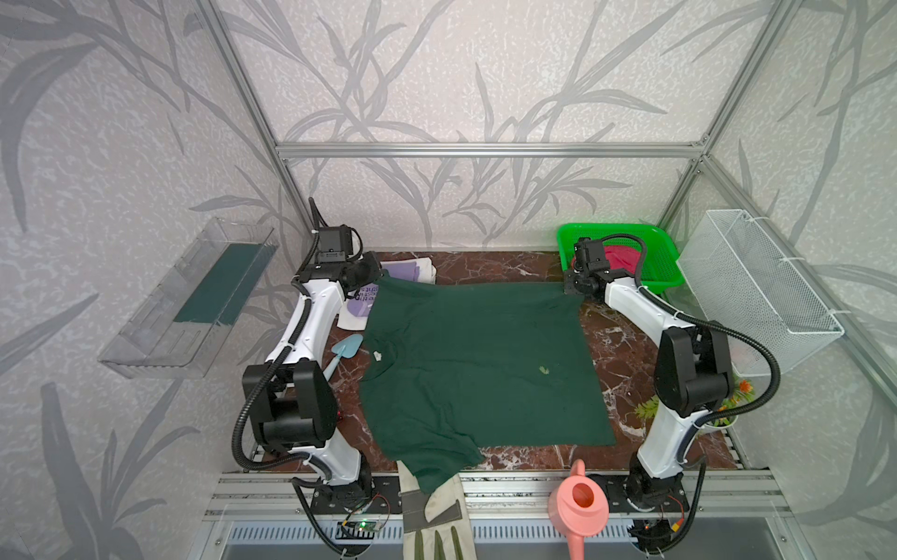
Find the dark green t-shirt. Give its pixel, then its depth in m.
(435, 396), 0.891 m
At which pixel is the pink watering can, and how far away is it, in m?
(579, 505), 0.637 m
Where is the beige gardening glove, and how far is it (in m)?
(437, 525), 0.713 m
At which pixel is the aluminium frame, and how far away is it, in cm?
(233, 500), 75.9 cm
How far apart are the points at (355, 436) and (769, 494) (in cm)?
95.4
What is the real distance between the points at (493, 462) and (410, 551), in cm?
23.7
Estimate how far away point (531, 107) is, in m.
0.913
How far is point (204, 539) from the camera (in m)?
0.712
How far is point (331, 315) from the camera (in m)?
0.579
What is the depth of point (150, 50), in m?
0.618
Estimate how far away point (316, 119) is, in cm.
92.6
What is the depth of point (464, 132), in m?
0.959
